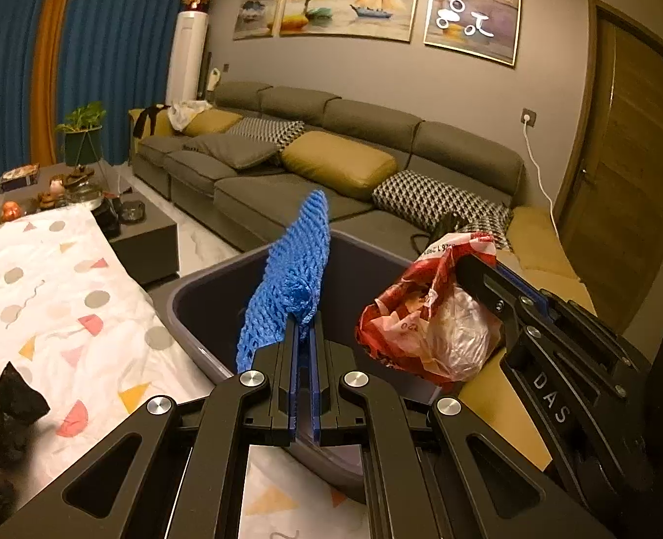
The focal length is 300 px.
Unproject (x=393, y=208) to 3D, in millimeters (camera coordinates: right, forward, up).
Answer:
(297, 1387, 286)

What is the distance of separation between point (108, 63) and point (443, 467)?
134.78 inches

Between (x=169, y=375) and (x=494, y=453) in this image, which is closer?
(x=494, y=453)

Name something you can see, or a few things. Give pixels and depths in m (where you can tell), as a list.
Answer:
- blue foam net (286, 279)
- grey bin (200, 328): 0.261 m

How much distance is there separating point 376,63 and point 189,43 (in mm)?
1995

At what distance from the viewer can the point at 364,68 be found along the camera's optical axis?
5.597ft

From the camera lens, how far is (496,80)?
1281mm

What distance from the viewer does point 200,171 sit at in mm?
1484

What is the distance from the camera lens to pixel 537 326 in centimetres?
9.5

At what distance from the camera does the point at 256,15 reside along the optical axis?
196.4 cm

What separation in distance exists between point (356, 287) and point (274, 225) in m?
0.913

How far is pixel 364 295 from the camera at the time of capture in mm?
366

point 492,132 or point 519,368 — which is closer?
point 519,368

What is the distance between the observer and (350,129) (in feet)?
5.663

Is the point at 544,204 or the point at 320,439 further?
the point at 544,204

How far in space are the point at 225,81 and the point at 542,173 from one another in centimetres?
291.7

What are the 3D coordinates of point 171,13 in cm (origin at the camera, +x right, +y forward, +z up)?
(-164.7, 192.6, 271.3)

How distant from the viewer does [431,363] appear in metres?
0.141
